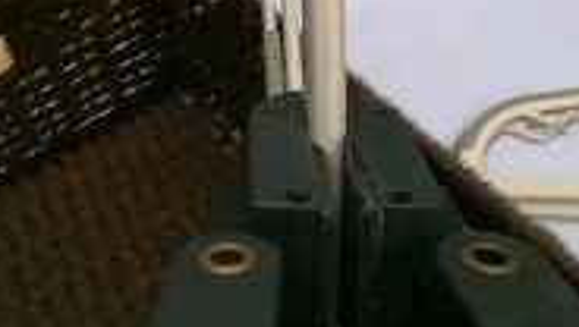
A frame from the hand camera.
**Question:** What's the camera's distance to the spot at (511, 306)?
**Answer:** 6.6 cm

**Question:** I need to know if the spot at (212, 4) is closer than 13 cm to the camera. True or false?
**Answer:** False

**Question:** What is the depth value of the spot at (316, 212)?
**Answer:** 7.9 cm

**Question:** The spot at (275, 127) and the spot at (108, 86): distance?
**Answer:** 29.0 cm

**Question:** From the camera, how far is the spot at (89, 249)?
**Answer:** 33.7 cm

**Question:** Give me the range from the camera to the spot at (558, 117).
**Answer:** 40.0 cm

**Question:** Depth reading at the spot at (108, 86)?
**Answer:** 36.8 cm

